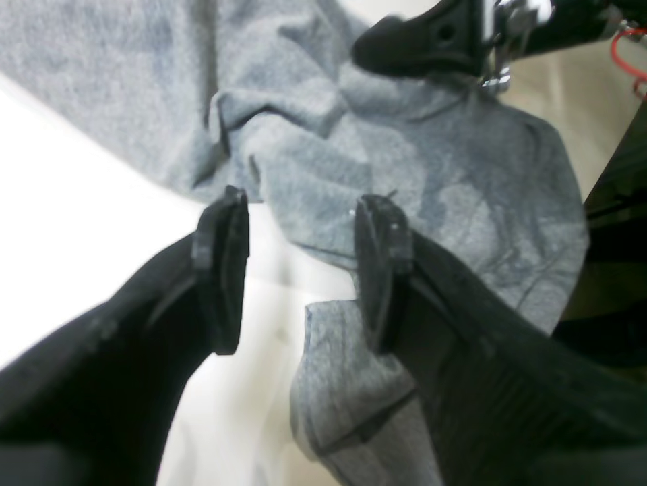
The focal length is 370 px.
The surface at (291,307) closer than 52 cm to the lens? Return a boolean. true
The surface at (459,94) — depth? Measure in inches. 11.1 in
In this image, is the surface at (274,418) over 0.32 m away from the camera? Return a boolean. false
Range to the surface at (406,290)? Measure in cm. 7.9 cm
